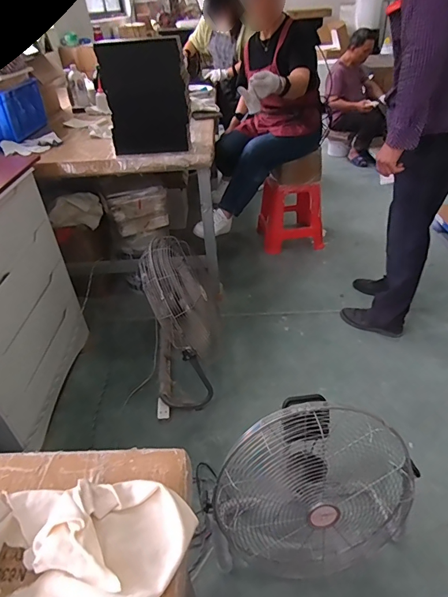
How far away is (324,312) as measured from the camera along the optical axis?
187.1 centimetres

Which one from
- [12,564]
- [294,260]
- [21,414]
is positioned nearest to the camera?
[12,564]

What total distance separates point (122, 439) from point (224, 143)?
148.8 cm

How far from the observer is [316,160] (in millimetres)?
2022

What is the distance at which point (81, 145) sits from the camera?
1.581 m

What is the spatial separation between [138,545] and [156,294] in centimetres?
94.1

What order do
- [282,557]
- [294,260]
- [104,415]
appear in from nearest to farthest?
1. [282,557]
2. [104,415]
3. [294,260]

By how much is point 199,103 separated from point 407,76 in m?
1.080

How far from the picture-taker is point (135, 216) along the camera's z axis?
1725mm

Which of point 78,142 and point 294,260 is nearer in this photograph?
point 78,142

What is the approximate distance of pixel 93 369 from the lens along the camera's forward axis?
171.7 centimetres

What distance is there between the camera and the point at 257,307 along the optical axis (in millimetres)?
1898

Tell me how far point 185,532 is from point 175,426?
1.018m

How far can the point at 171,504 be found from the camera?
0.460m

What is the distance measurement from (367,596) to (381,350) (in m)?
0.904

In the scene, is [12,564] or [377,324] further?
[377,324]

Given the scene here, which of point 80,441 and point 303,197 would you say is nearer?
point 80,441

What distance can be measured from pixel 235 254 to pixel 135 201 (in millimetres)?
731

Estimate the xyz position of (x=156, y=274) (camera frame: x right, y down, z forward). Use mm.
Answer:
(-227, -80, 1302)

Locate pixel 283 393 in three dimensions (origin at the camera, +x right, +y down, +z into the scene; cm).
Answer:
(23.4, 37.2, 152.6)

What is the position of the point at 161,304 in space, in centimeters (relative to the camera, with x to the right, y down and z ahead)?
(-21.2, 2.1, 133.1)

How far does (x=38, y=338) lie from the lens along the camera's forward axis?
54.30 inches

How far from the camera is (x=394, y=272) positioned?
157.9 centimetres
